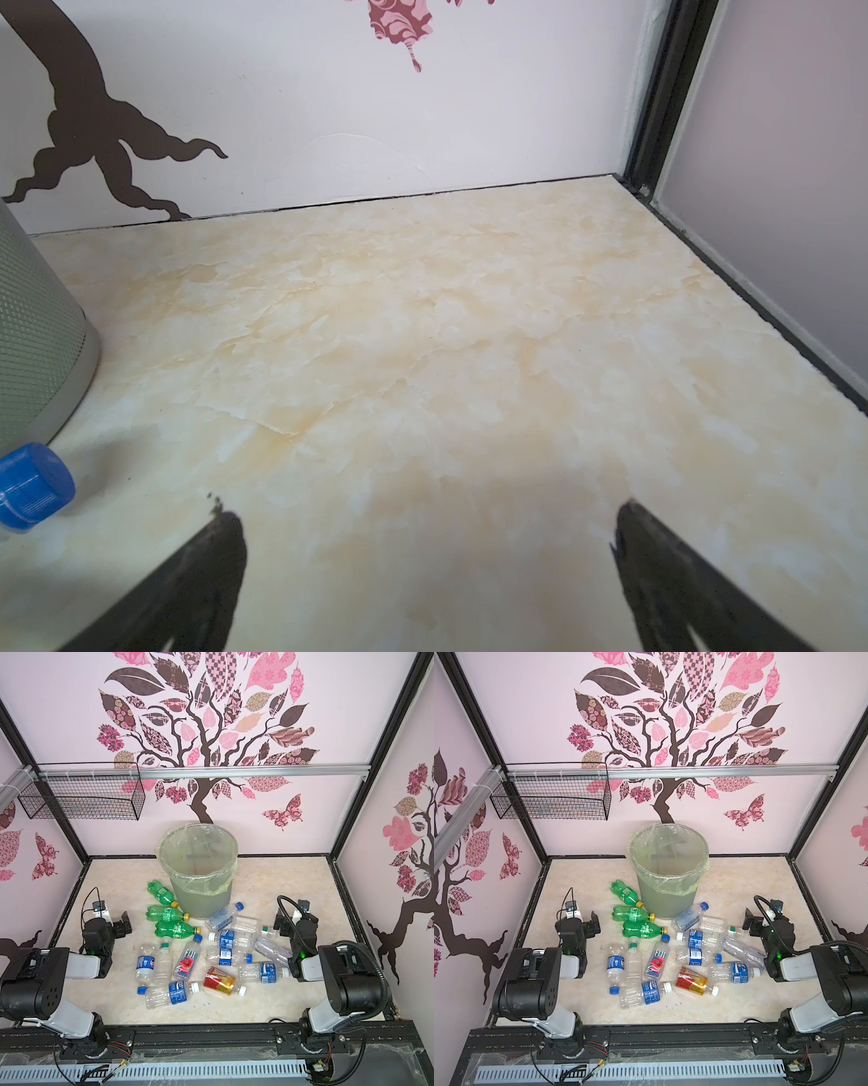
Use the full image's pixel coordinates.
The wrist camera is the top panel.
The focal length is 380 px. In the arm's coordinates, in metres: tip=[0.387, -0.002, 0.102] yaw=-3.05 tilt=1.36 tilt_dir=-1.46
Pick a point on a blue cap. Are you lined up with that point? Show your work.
Blue cap: at (26, 485)
Going straight down, the gripper lands at: (440, 636)
Error right in the picture ≈ -0.180 m
Error up in the picture ≈ 0.045 m
Picture right, in the arm's axes = (cos(yaw), sin(yaw)) = (cos(-3.05), sin(-3.05)) = (-0.996, -0.091)
Picture up, in the arm's axes = (-sin(yaw), cos(yaw)) = (0.091, -0.996)
Move = error right * picture right + error up * picture up = -0.180 * (-0.996, -0.091) + 0.045 * (0.091, -0.996) = (0.183, -0.028) m
Goal = tip + move = (0.387, -0.002) + (0.183, -0.028) = (0.570, -0.030) m
Distance to move = sqrt(0.183^2 + (-0.028)^2) = 0.185 m
Lined up (within 0.02 m)? 0.185 >= 0.02, so no
